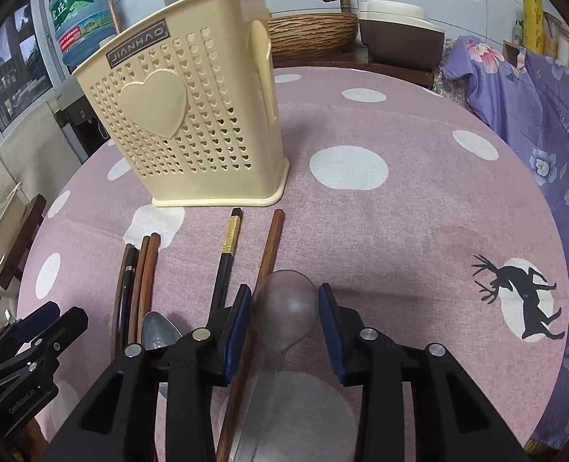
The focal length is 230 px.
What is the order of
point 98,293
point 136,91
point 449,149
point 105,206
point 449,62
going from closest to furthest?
point 136,91 < point 98,293 < point 449,149 < point 105,206 < point 449,62

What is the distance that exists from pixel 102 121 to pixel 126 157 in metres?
0.04

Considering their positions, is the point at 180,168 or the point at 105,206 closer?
the point at 180,168

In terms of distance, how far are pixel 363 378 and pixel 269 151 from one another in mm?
143

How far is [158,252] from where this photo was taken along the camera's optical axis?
16.9cm

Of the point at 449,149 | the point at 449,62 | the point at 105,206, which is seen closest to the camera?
the point at 449,149

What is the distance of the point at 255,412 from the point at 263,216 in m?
0.13

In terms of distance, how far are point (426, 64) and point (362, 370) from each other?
66.4 centimetres

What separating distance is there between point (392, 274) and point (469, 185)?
0.434ft

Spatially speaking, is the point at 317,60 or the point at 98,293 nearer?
the point at 98,293

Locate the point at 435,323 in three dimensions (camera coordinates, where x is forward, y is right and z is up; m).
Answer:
(0.107, 0.087, -0.053)

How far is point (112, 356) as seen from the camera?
112 millimetres

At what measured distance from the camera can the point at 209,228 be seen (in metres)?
0.18

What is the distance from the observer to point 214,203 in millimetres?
187

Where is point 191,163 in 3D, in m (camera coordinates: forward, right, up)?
(0.160, -0.070, 0.050)

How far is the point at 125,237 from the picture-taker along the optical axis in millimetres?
187

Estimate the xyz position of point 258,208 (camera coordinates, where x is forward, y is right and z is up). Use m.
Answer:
(0.182, -0.020, 0.018)

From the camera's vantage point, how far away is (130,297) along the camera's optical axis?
0.14 m

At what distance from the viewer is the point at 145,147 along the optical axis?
0.491 ft

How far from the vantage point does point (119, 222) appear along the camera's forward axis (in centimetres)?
20.2

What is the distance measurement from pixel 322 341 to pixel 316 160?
0.16 meters

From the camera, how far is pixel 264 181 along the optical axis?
0.17 m

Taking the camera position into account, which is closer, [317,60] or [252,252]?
[252,252]
